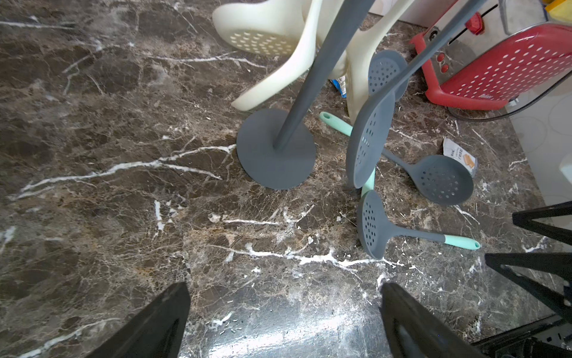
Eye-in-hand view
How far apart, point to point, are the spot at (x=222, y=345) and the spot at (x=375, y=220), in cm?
approx 28.7 cm

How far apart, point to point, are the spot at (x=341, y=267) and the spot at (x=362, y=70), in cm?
approx 26.4 cm

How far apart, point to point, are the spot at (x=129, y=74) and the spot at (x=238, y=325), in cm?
approx 37.9 cm

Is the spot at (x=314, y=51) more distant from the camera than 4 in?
yep

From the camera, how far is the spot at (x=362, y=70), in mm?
It's roughly 201 mm from the lens.

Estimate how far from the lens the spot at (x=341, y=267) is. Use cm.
Estimated at 32.1 cm.

